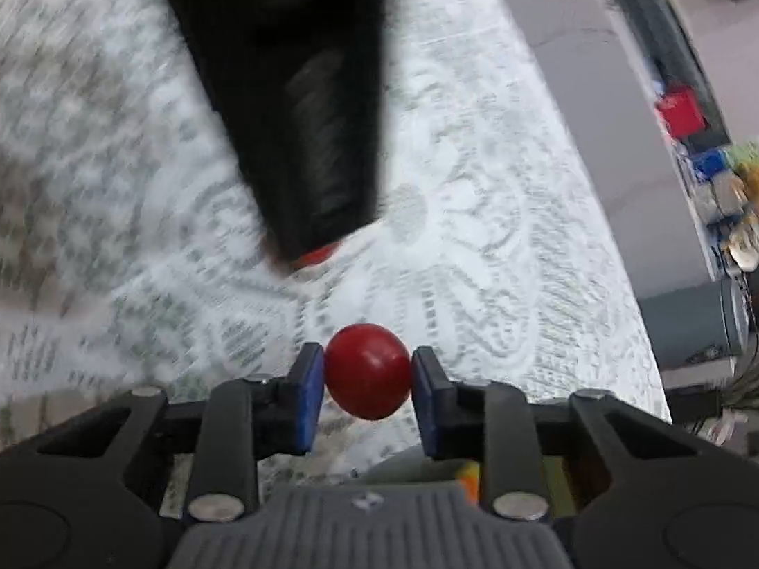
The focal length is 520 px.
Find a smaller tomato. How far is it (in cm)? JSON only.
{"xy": [368, 364], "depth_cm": 14.4}
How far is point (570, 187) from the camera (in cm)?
43.0
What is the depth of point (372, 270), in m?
0.237
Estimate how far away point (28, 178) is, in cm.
14.1
